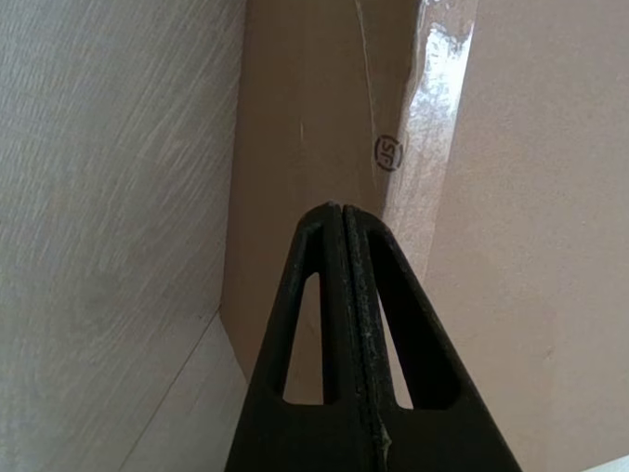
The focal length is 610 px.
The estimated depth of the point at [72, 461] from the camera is 0.402 m.
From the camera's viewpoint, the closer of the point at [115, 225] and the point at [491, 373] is the point at [491, 373].
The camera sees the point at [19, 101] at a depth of 0.260 m.
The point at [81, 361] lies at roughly 0.356 m from the camera.
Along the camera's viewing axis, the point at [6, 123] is 0.263 m out.
